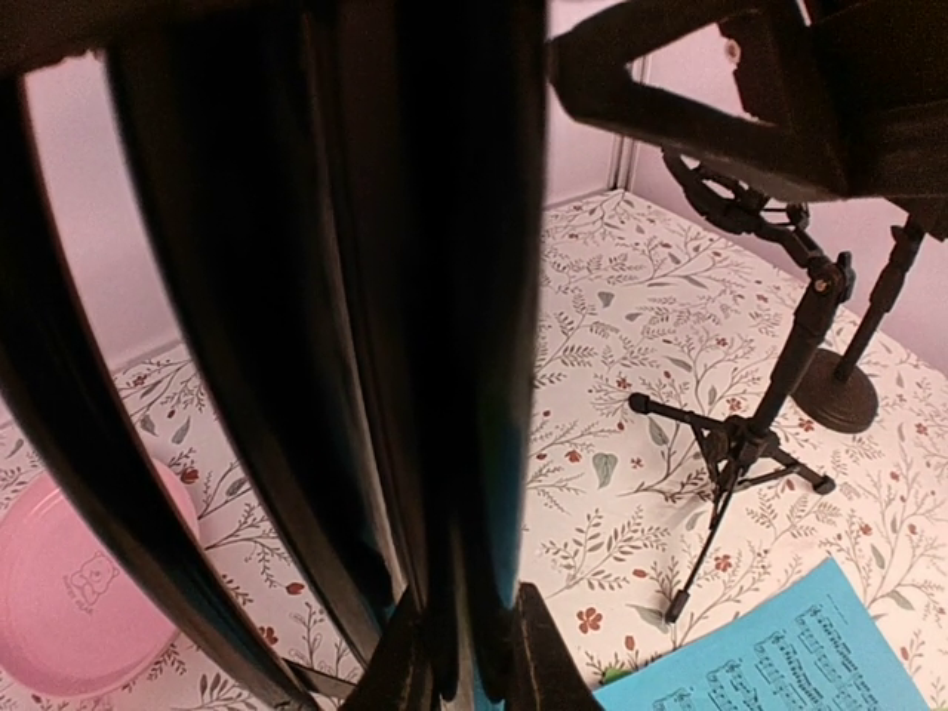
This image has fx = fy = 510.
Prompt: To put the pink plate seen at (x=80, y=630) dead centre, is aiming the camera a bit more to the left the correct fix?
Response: Yes

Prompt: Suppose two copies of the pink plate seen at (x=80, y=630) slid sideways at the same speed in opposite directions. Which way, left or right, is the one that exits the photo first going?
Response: Left

